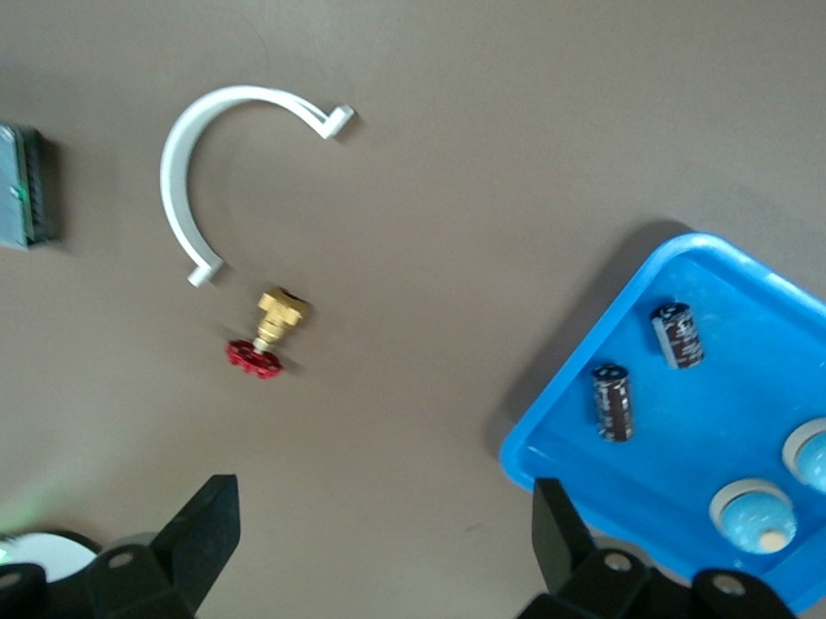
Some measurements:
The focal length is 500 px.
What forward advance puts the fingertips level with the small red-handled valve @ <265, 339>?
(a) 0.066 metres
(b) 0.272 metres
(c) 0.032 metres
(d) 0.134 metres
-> (b)
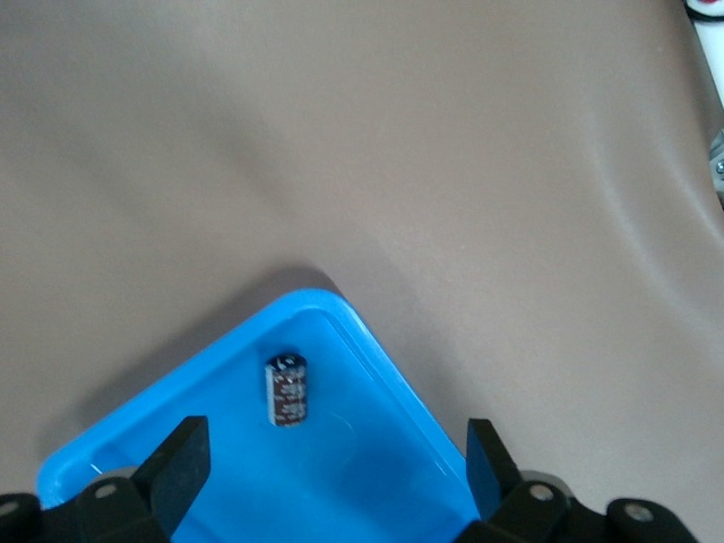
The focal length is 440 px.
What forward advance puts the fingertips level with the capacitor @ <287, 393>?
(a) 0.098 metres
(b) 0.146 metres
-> (b)
